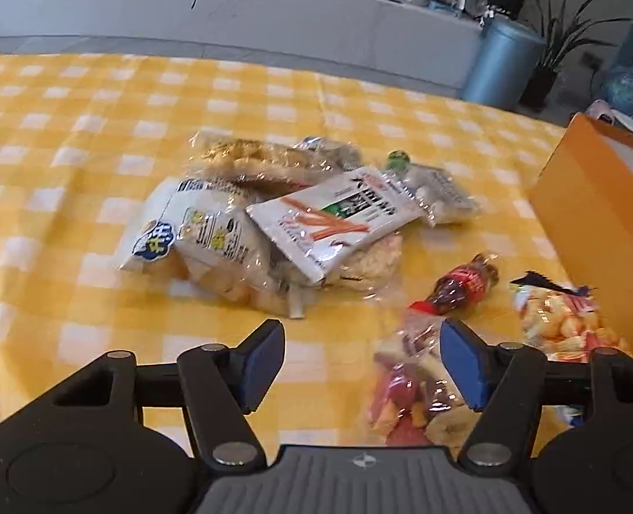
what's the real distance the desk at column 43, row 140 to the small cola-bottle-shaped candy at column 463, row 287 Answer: I get 36.3 cm.
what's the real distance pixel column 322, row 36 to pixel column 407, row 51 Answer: I get 34.8 cm.
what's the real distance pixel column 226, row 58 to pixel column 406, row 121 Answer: I get 116.5 cm.
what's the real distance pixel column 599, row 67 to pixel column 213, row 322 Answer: I get 253.2 cm.
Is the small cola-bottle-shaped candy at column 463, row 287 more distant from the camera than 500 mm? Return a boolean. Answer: False
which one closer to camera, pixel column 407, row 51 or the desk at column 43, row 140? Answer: The desk at column 43, row 140, I think.
